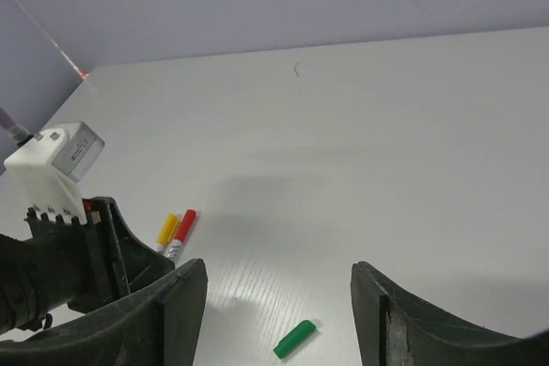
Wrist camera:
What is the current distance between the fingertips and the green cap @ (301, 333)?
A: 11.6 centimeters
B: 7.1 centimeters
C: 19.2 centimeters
C
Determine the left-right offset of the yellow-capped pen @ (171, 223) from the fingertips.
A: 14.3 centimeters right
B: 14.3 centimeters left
B
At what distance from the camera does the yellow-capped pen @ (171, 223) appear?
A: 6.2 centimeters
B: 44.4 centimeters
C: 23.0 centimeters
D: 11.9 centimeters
B
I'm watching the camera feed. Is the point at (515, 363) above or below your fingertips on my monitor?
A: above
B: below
B
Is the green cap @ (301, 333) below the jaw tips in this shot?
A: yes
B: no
A
